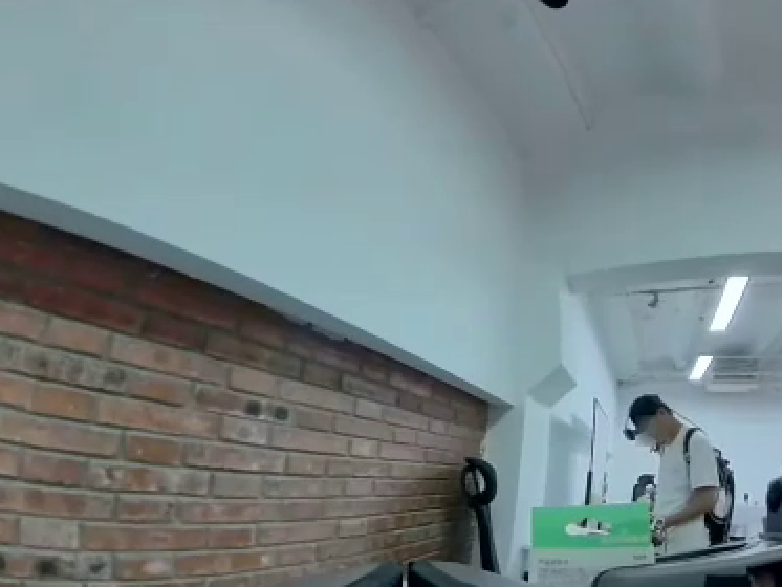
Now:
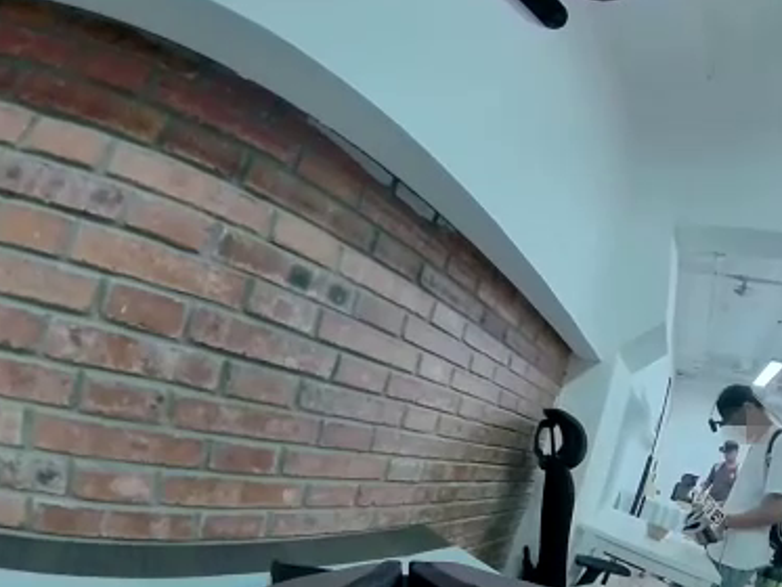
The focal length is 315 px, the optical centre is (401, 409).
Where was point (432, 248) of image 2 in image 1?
[347, 360]
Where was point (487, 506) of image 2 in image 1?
[433, 544]
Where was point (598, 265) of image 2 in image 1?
[494, 331]
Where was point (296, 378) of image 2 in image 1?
[260, 476]
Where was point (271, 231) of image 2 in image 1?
[229, 381]
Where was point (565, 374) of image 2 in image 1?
[486, 420]
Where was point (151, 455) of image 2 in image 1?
[169, 544]
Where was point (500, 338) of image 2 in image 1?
[416, 410]
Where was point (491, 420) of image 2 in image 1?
[421, 475]
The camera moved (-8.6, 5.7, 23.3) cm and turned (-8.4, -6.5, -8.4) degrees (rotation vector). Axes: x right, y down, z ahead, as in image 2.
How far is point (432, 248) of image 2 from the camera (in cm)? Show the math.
Match in image 1: (347, 360)
Lens distortion: too large to triangulate
Depth by eye ~ 60.4 cm
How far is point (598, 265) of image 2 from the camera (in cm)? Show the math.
Match in image 1: (494, 331)
Lens distortion: too large to triangulate
Depth by eye ~ 91.0 cm
